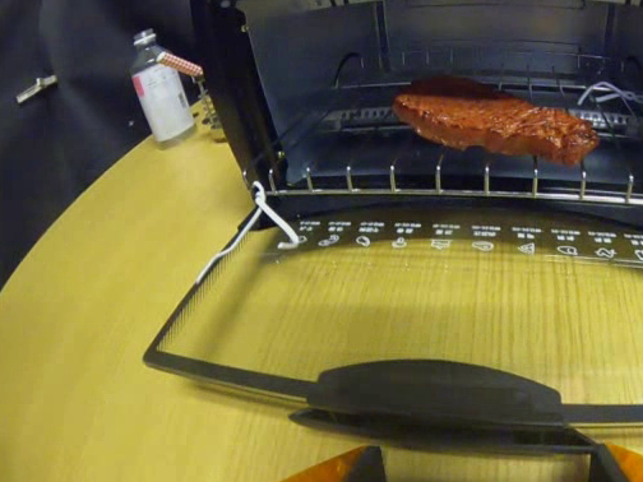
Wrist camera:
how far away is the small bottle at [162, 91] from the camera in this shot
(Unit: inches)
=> ~17.5 in
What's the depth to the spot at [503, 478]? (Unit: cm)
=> ~11.7 cm
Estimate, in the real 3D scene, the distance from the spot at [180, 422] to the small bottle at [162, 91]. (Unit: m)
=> ~0.413 m
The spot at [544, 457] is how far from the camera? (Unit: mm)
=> ~117 mm
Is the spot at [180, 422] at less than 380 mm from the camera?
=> yes
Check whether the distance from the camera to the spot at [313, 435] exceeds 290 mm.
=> no
